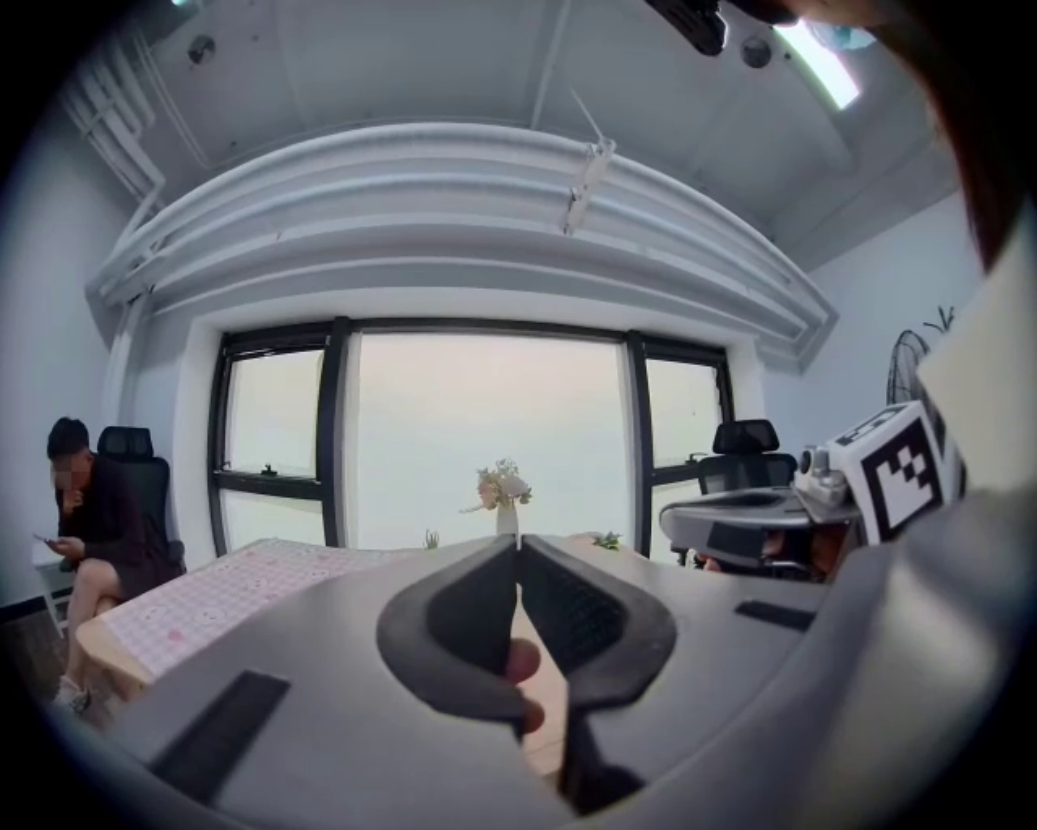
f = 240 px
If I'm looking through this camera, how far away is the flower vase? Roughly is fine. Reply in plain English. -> It's about 76 cm away.
